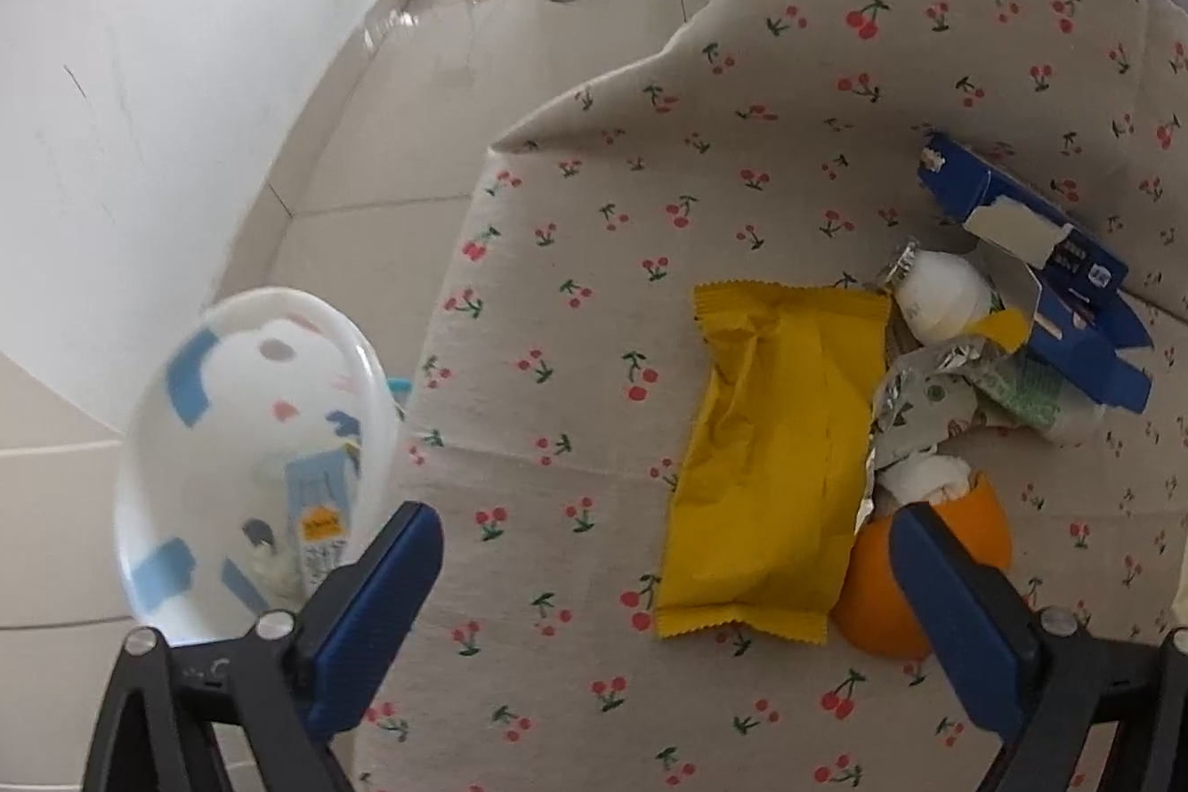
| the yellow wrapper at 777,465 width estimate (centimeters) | 6.0 |
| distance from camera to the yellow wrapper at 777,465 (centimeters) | 16.6 |
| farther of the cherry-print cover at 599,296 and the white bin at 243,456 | white bin |
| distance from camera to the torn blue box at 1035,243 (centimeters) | 16.6 |
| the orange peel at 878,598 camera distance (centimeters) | 14.5 |
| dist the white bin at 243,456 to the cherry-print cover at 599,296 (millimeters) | 258 |
